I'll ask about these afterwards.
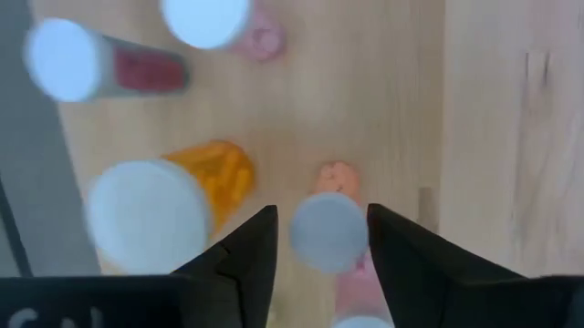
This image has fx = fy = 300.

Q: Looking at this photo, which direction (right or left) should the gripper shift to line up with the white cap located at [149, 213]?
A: left
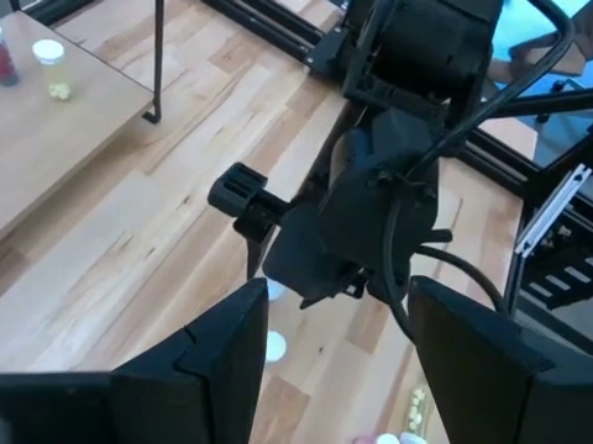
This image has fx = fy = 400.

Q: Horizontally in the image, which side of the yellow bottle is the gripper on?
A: right
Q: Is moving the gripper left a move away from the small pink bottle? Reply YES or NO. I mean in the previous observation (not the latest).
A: NO
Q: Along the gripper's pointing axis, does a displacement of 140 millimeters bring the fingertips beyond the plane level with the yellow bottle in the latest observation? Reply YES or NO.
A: NO
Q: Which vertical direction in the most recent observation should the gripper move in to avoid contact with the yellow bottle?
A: down
